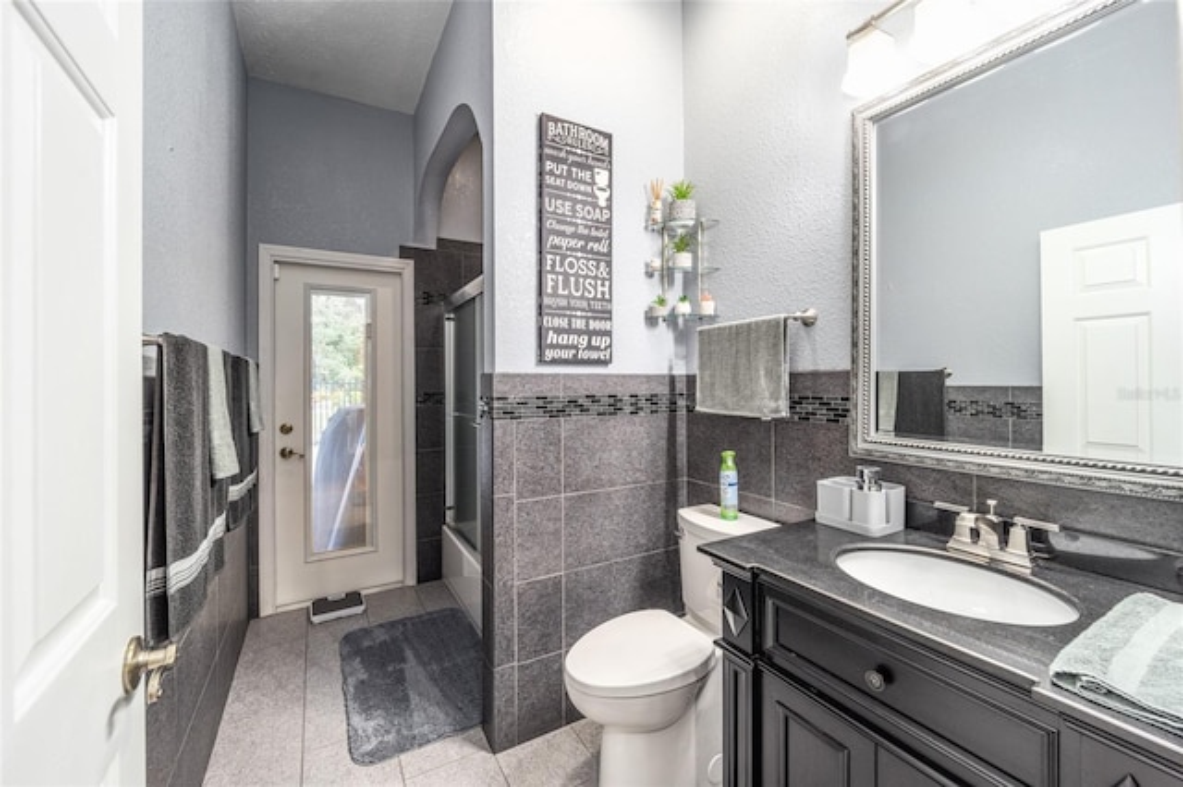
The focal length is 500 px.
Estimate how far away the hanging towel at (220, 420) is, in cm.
129.0
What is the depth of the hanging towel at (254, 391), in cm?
195.1
